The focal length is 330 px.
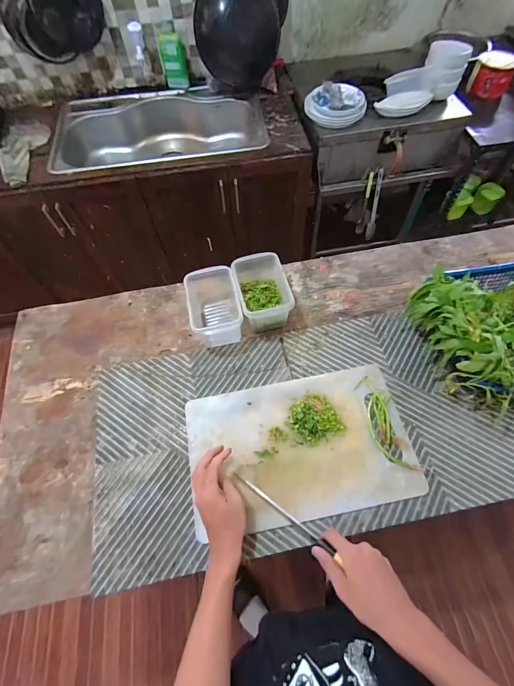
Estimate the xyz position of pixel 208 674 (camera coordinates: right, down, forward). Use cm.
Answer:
(-5.6, 38.2, 38.4)

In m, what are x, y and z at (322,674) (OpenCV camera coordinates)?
(0.070, 0.356, 0.357)

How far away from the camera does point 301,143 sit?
1.27 m

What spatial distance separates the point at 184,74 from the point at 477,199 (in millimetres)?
1386

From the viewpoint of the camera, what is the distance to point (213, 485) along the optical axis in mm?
509

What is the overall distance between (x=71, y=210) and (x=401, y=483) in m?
1.43

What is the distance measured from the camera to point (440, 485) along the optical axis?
57.3cm

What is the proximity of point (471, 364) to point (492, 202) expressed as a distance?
51.14 inches

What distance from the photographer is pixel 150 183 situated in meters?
1.26

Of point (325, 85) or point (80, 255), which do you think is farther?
point (80, 255)

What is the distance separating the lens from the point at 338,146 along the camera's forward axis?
1.25m

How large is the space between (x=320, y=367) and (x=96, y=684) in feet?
4.62

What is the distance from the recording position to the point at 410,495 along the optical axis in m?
0.56

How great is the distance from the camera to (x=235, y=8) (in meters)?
1.20

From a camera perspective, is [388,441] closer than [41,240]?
Yes

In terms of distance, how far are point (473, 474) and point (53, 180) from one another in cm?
154.1

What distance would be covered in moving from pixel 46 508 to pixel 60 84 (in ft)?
5.54

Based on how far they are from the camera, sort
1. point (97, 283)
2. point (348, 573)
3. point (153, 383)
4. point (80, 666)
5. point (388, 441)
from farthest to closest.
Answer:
point (97, 283), point (80, 666), point (153, 383), point (388, 441), point (348, 573)

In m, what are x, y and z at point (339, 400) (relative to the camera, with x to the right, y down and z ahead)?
(0.161, 0.111, 0.647)

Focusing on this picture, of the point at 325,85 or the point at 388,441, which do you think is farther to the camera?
the point at 325,85

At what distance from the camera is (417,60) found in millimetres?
1401

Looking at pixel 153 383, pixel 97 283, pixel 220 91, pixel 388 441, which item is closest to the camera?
pixel 388 441

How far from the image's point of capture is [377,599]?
16.34 inches
